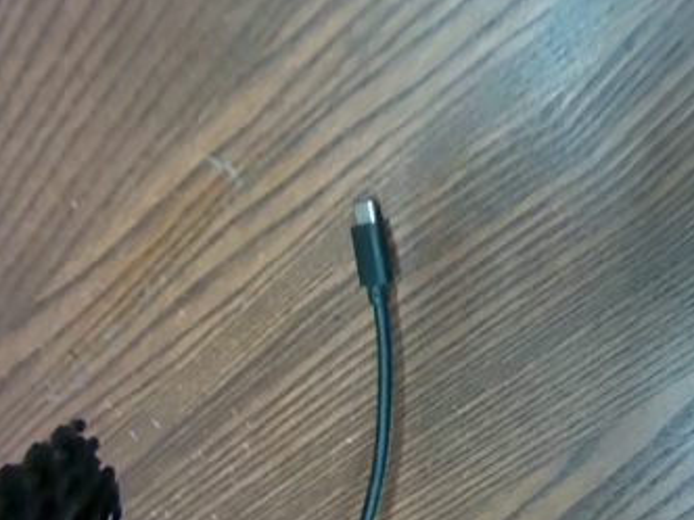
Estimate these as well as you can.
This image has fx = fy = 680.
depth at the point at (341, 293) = 9.2 inches
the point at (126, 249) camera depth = 10.4 inches
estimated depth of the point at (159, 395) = 10.8 inches
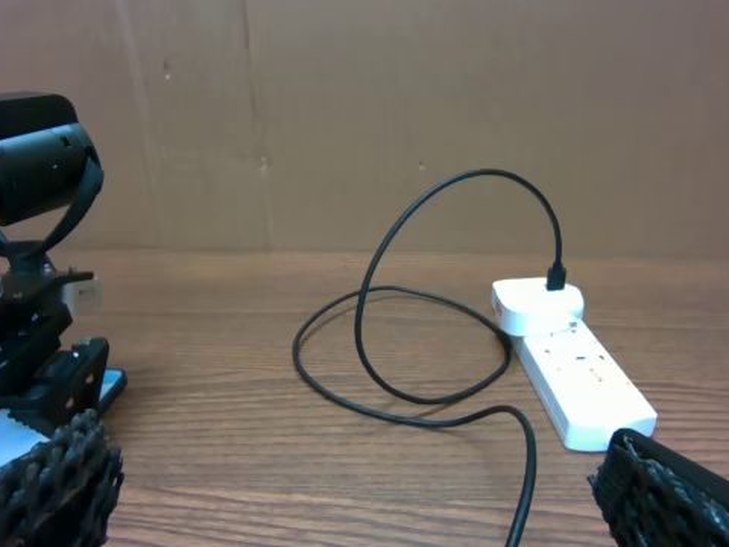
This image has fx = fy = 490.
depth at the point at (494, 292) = 17.0 inches
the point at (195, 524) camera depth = 11.3 inches
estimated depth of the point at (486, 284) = 21.6 inches
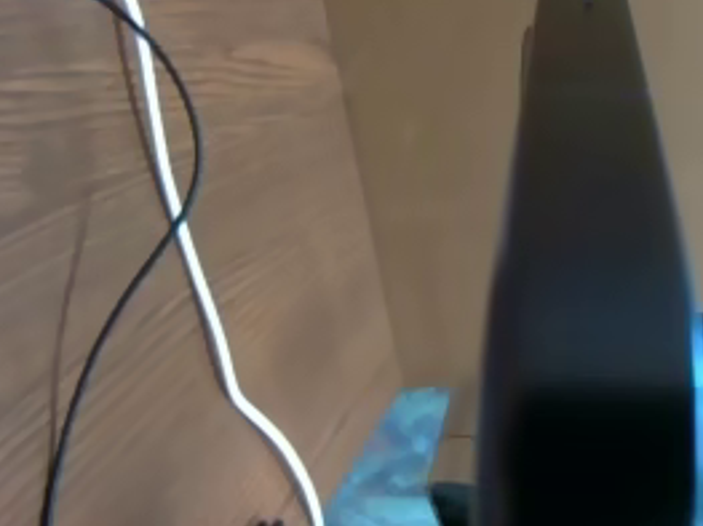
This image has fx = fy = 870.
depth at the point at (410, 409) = 44.2 inches
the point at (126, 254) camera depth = 24.1 inches
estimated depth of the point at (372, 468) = 43.4 inches
